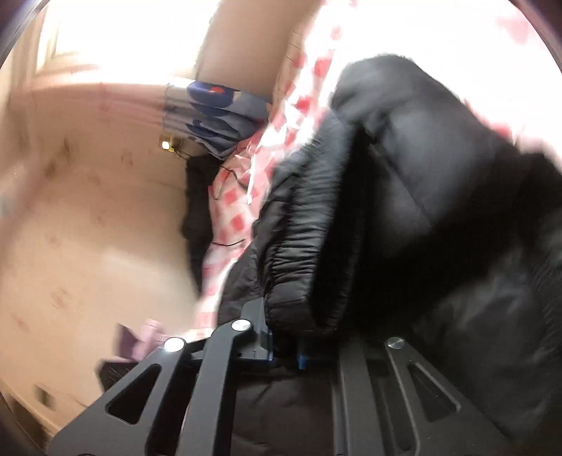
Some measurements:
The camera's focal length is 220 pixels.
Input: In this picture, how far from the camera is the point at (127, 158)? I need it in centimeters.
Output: 104.7 cm
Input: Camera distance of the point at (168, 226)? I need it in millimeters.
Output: 1058 mm
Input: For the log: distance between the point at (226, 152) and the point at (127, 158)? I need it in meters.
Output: 0.750 m
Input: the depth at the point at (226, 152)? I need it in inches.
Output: 33.5 in
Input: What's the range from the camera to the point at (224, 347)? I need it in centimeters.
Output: 6.6 cm
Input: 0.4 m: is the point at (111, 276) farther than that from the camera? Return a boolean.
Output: true
